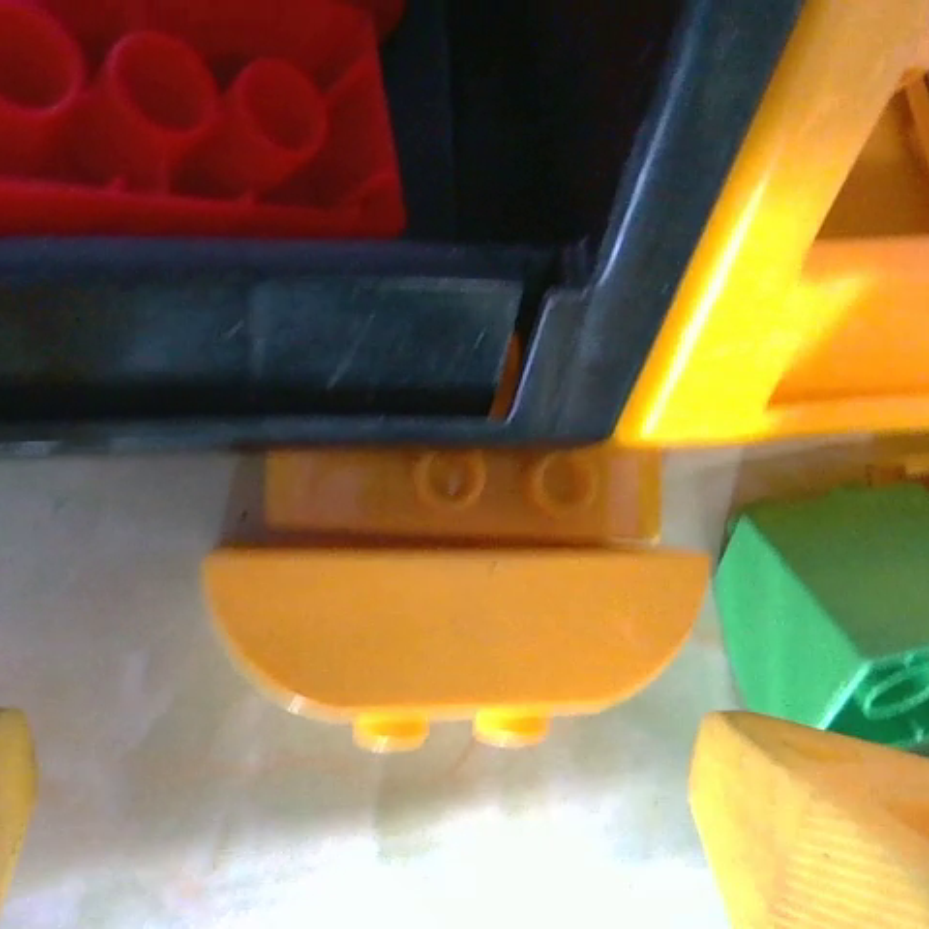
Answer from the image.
planar TCP move to the orange curved studded brick near column 459, row 620 (centimeters; positive means left and down): (-1.2, -1.1)
the black rectangular plastic bin near column 120, row 329 left or right of hand: left
the black rectangular plastic bin near column 120, row 329 along-axis offset from the jaw tips (centimeters): 0.8
